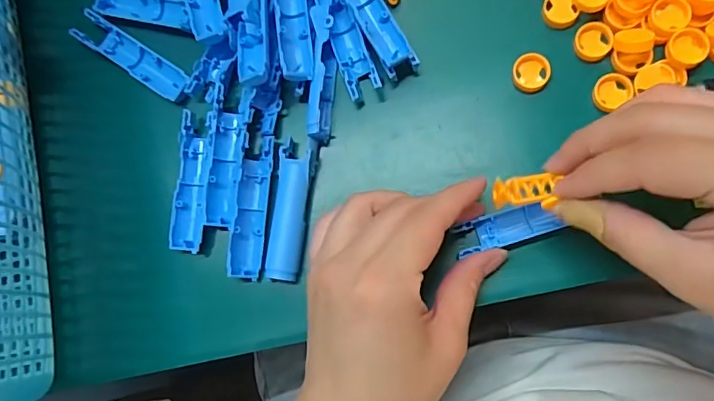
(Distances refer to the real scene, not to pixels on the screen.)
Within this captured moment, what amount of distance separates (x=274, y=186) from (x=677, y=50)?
227mm

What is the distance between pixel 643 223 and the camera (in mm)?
199

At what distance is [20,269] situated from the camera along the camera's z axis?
26.1 cm

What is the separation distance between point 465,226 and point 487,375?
0.388ft

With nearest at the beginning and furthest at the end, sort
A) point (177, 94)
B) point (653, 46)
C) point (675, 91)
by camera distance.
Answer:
point (675, 91) < point (653, 46) < point (177, 94)

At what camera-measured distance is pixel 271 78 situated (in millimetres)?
280

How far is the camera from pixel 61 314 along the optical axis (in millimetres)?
292

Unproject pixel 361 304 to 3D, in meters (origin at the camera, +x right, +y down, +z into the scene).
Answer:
(0.002, 0.043, 0.205)

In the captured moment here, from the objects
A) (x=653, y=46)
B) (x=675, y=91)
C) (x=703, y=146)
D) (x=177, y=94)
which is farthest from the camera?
(x=177, y=94)

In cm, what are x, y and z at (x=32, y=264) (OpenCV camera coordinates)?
(-16.9, 3.4, 27.3)

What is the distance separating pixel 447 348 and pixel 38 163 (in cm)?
25.7

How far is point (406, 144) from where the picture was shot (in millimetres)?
279

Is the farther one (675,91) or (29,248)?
(29,248)

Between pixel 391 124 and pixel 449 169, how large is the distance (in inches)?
1.63

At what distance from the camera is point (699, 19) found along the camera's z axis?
0.859ft

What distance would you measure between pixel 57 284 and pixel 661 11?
0.366 metres

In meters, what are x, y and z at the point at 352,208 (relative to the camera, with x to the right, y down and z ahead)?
(-0.002, 0.004, 0.251)

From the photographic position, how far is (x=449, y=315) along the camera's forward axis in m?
0.231

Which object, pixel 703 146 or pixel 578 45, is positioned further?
pixel 578 45

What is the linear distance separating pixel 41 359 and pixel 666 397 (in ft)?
1.181

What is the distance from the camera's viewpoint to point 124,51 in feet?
1.014

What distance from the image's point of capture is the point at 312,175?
28.2 centimetres

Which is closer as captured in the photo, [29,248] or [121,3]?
[29,248]
